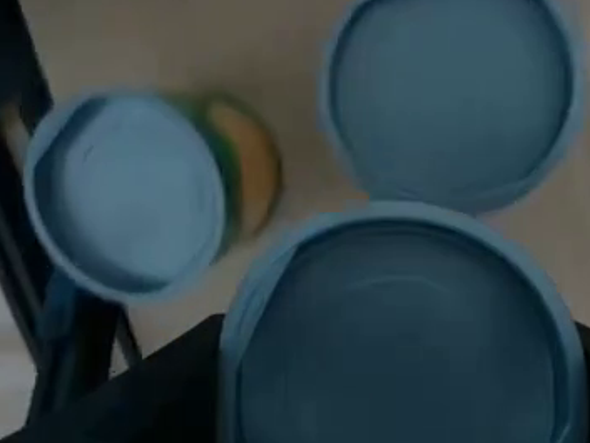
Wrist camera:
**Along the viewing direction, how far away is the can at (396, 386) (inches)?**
~3.7 inches

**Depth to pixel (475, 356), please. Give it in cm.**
~9.2 centimetres

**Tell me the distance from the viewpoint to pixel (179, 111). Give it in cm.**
~15.6 centimetres

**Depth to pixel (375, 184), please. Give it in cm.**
~14.5 centimetres

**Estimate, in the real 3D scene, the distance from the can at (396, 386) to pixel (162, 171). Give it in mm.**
~95 millimetres

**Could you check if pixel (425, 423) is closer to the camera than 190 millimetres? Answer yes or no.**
yes

